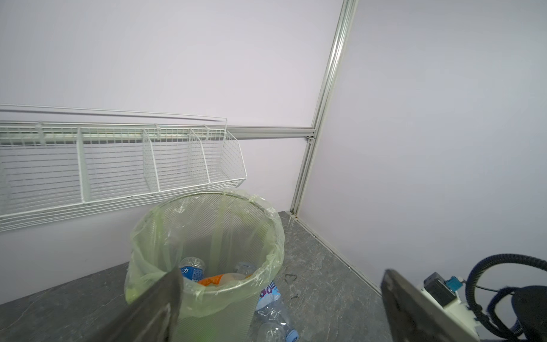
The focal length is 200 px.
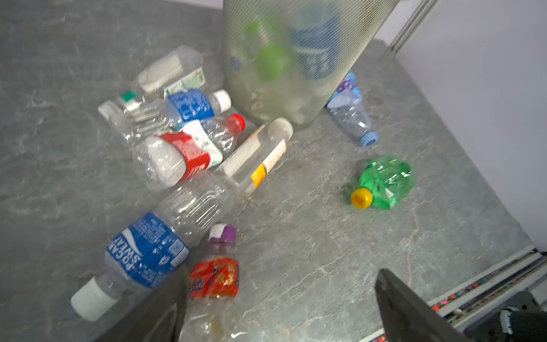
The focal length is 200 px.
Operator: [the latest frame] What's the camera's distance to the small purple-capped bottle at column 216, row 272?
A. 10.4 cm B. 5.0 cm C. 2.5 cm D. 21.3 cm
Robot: D
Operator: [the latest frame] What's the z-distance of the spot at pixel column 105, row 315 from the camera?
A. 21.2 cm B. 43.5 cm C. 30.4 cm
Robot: A
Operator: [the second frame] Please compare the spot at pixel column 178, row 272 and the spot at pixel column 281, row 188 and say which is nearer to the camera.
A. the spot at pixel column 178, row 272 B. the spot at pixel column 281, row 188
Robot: A
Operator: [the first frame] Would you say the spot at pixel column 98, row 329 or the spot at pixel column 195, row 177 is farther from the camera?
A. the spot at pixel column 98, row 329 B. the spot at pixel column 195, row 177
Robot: B
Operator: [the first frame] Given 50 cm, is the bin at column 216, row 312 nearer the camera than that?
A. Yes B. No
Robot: A
